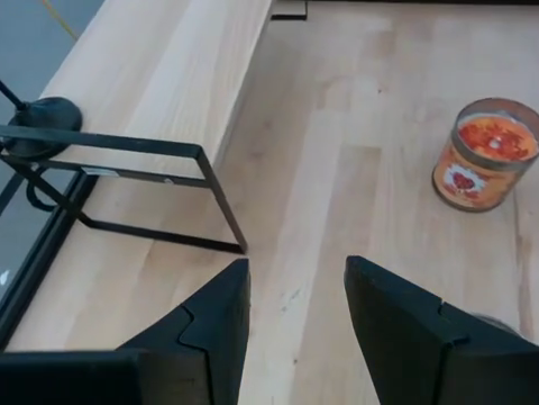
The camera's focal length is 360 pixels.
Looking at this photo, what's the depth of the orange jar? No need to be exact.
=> 33 centimetres
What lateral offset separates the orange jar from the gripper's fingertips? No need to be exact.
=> Right by 21 centimetres
